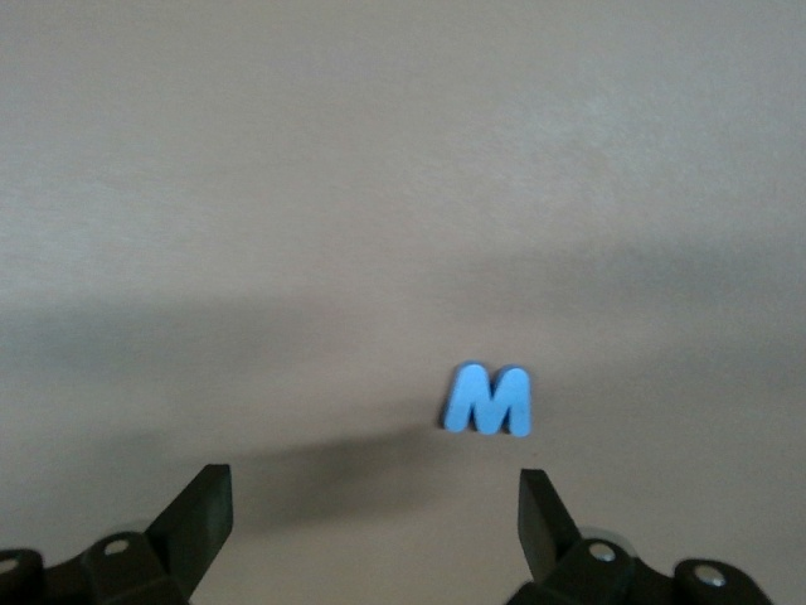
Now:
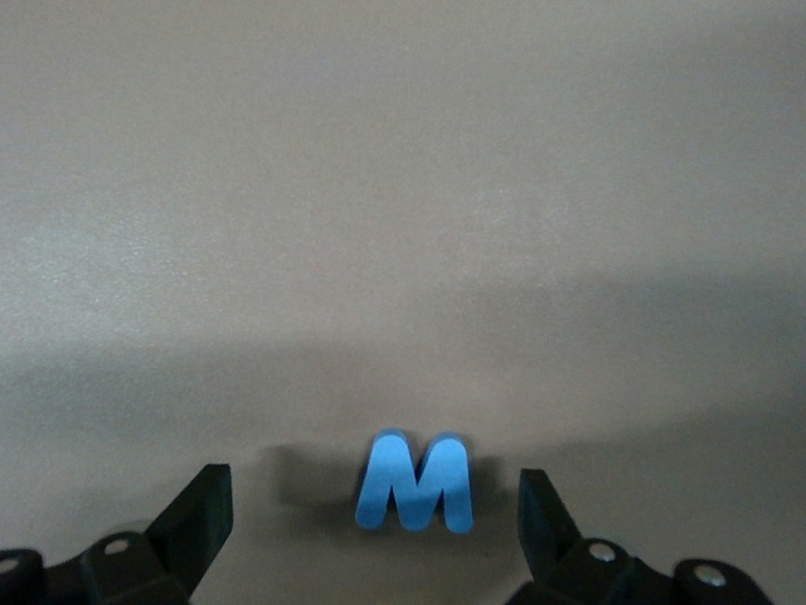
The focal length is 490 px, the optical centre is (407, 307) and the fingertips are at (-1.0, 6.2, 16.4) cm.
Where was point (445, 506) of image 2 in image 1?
[510, 417]
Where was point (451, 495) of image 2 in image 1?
[516, 410]
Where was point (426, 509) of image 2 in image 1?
[496, 419]
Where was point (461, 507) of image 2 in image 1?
[523, 418]
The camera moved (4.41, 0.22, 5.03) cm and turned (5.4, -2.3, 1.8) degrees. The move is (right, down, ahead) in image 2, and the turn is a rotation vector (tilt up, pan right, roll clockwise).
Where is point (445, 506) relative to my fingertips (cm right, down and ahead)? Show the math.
Match in image 1: (510, 417)
Lens distortion: small
Corrected for the turn = (510, 417) rotated by (-5.4, 2.3, -1.8) degrees = (538, 464)
Shift in x = 538 − 445 = 93 px
Pixels from centre = 538 − 407 = 131 px
Depth = (focal length × move right − pixels from centre × move ahead) / shift = (490 × 4.41 − 131 × 5.03) / 93 = (2160.9 − 658.93) / 93 = 1501.97 / 93 = 16.2 cm
Right of the camera = (x − centre x) × depth / focal length = (445 − 407) × 16.2 / 490 = 1.3 cm
Down from the camera = (y − centre y) × depth / focal length = (506 − 307) × 16.2 / 490 = 6.6 cm
From the fingertips = (right, down, depth) − fingertips = (1.3, 6.6, 16.2) − (-1.0, 6.2, 16.4) = (2.3, 0.4, -0.2) cm
If I closed now, would that point be between the fingertips? maybe
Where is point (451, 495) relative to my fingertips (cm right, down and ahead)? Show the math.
Match in image 1: (516, 410)
Lens distortion: small
Corrected for the turn = (516, 410) rotated by (-5.4, 2.3, -1.8) degrees = (544, 457)
Shift in x = 544 − 451 = 93 px
Pixels from centre = 544 − 407 = 137 px
Depth = (focal length × move right − pixels from centre × move ahead) / shift = (490 × 4.41 − 137 × 5.03) / 93 = (2160.9 − 689.11) / 93 = 1471.79 / 93 = 15.8 cm
Right of the camera = (x − centre x) × depth / focal length = (451 − 407) × 15.8 / 490 = 1.4 cm
Down from the camera = (y − centre y) × depth / focal length = (495 − 307) × 15.8 / 490 = 6.1 cm
From the fingertips = (right, down, depth) − fingertips = (1.4, 6.1, 15.8) − (-1.0, 6.2, 16.4) = (2.4, -0.1, -0.6) cm
If I closed now, would that point be between the fingertips? maybe
